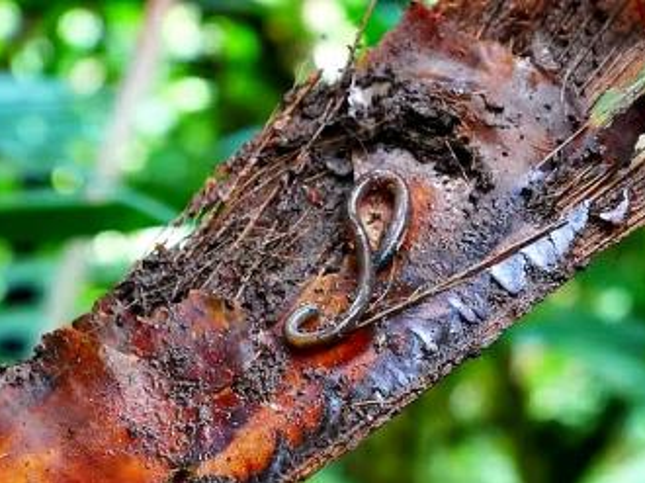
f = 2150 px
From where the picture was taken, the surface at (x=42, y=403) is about 469 mm away.
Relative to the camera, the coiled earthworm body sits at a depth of 495 mm.
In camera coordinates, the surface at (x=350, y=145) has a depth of 521 mm.
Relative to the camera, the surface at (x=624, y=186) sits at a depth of 506 mm.
